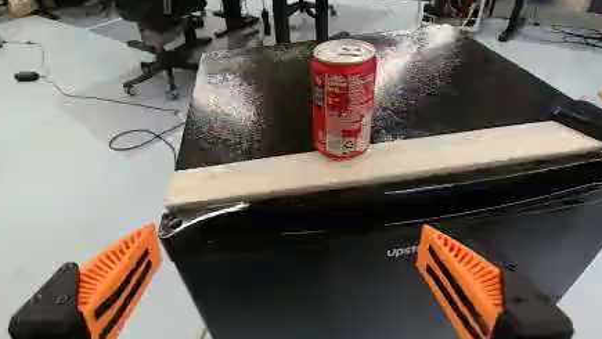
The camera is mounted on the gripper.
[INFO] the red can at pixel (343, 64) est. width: 2.1 in
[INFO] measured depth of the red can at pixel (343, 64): 10.6 in
